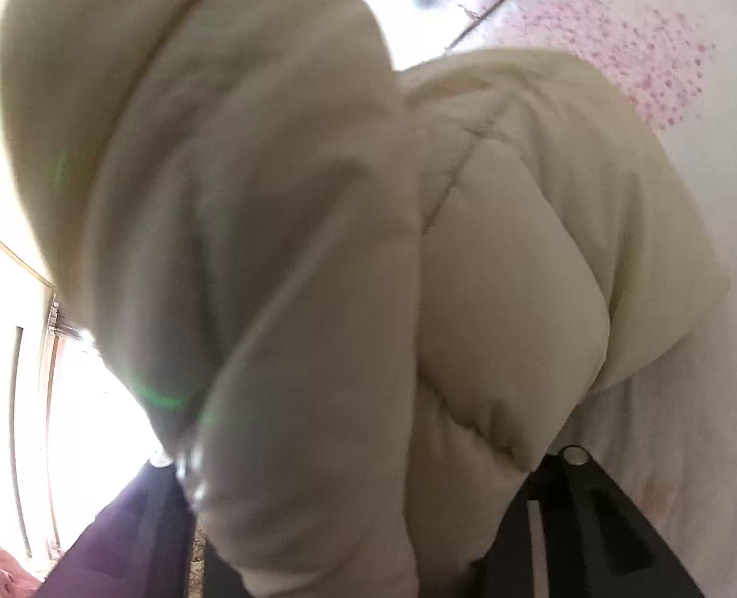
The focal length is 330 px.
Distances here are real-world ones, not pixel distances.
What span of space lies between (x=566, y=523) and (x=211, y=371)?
0.089 metres

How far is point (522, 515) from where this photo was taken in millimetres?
62

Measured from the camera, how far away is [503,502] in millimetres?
55

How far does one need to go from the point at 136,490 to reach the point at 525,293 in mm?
102

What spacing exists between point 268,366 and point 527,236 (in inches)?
2.07

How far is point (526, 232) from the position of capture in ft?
0.194

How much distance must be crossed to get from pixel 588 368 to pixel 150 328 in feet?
0.284

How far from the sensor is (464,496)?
55 mm

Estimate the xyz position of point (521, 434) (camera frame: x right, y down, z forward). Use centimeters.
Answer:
(3.0, 2.6, 5.6)

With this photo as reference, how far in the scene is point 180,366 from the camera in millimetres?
50

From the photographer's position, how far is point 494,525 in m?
0.054

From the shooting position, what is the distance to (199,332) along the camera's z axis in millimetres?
50

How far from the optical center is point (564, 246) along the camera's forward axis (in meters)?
0.061

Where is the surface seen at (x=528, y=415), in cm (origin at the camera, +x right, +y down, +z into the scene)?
(3.1, 2.2, 5.5)

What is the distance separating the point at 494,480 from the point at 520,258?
0.044 meters

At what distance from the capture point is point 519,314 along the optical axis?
0.057 metres

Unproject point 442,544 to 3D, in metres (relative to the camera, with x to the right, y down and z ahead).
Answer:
(0.015, 0.051, 0.054)
